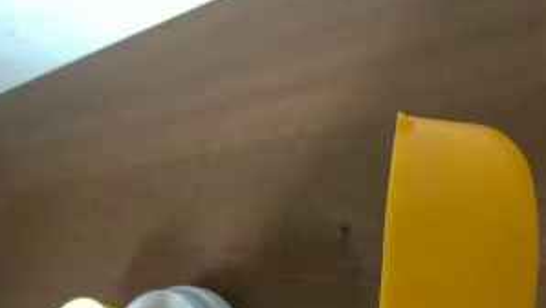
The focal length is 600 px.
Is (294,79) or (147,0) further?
(147,0)

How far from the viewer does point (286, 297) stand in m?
0.382

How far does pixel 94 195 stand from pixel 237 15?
0.228 meters

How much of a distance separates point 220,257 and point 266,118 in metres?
0.107

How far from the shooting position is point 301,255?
1.259 ft

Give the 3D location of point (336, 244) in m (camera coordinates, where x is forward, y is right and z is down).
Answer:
(0.365, 0.039, 0.056)

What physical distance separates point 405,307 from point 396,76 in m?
0.286

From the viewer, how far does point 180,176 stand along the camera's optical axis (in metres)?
0.514

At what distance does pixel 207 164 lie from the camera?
492 millimetres

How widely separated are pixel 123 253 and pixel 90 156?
144 millimetres

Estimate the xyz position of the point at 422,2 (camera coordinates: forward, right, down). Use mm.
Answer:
(374, 96, -97)

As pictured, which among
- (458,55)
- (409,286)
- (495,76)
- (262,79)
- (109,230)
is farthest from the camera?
(109,230)

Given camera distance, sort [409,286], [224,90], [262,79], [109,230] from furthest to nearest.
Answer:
[109,230] → [224,90] → [262,79] → [409,286]

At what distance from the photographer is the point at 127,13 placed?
622 mm

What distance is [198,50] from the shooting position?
1.828ft

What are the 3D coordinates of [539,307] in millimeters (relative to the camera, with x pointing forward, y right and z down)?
(258, 124, 72)

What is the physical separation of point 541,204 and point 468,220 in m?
0.194

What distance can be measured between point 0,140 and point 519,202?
0.837 meters

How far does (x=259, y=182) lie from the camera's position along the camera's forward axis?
438 millimetres

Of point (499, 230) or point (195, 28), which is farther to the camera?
point (195, 28)

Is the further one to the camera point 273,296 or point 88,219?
point 88,219

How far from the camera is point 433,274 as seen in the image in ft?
0.335

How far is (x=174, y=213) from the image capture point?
1.654 ft
